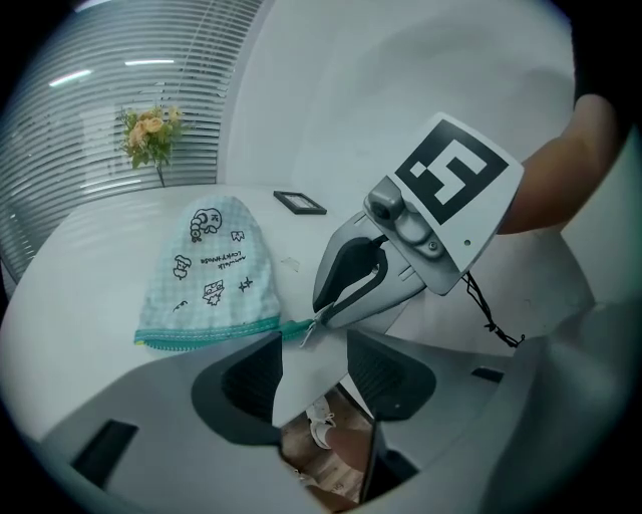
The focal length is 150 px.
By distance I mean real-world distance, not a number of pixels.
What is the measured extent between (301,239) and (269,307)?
0.189m

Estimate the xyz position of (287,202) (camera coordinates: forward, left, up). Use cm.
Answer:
(42.6, 9.8, 16.4)

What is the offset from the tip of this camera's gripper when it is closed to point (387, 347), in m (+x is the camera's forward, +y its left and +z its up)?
(-0.057, -0.019, 0.017)

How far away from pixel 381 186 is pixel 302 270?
16.3 centimetres

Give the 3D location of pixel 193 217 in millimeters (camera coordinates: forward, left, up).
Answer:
(140, 146, 46)

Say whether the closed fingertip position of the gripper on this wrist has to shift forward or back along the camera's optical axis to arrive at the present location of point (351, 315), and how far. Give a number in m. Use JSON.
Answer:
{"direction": "forward", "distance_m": 0.025}

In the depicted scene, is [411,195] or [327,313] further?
[327,313]

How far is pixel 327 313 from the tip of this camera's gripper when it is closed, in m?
0.035

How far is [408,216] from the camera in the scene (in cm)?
11.0

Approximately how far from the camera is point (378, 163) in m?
0.350

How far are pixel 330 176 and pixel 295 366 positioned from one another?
51.4 centimetres

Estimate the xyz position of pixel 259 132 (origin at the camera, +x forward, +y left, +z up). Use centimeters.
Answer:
(41.1, 21.1, 43.5)

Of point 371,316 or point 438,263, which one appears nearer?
point 438,263

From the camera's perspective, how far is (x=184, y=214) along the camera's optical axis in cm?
14.0

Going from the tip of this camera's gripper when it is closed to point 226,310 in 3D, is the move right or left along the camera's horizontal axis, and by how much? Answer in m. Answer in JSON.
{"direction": "left", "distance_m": 0.092}

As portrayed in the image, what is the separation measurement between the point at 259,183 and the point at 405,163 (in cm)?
57.9

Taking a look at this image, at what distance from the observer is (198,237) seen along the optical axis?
0.465ft

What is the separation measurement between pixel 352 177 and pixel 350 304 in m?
0.404

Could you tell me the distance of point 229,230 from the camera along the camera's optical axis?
170 mm

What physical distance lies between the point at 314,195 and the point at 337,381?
21.55 inches

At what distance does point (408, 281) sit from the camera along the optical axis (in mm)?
116

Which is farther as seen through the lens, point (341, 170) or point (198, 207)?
point (341, 170)

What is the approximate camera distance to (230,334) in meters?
0.107

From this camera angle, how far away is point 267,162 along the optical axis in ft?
1.642

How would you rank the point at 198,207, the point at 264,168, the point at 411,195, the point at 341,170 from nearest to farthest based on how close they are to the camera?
1. the point at 411,195
2. the point at 198,207
3. the point at 341,170
4. the point at 264,168

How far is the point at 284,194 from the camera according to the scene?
49.0cm

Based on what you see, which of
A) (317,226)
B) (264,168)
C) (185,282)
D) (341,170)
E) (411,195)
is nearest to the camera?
(411,195)
